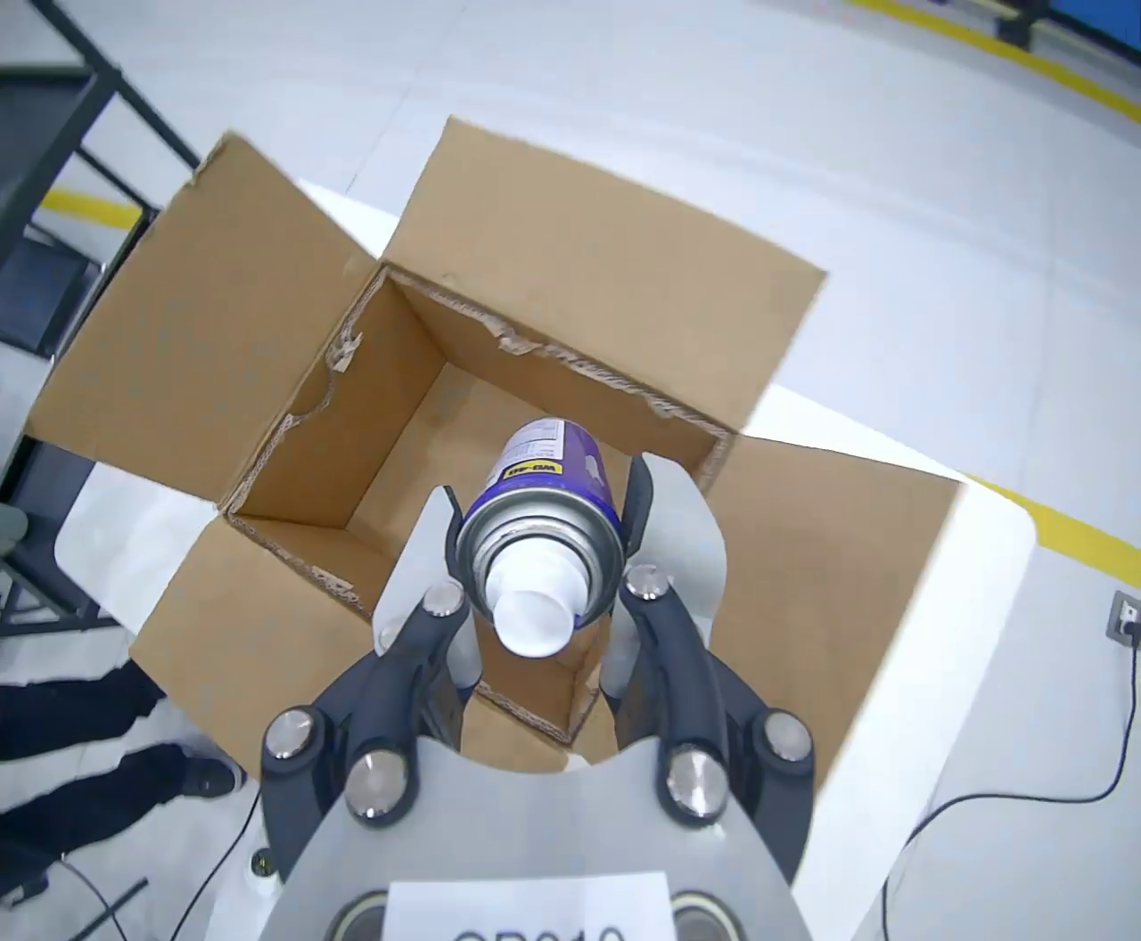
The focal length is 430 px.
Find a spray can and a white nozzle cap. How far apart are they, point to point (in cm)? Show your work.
Spray can: at (540, 553), depth ≈ 9.1 cm
White nozzle cap: at (537, 589), depth ≈ 8.6 cm
Offset across the image ≈ 0.6 cm
Depth offset = 9.1 − 8.6 = 0.5 cm
Distance = √(offset across the image² + depth offset²) = √(0.6² + 0.5²) = 0.8 cm
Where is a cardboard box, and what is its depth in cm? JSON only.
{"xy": [251, 364], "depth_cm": 29.5}
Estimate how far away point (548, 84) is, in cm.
130.8
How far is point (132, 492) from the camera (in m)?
0.491
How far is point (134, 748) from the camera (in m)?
1.009
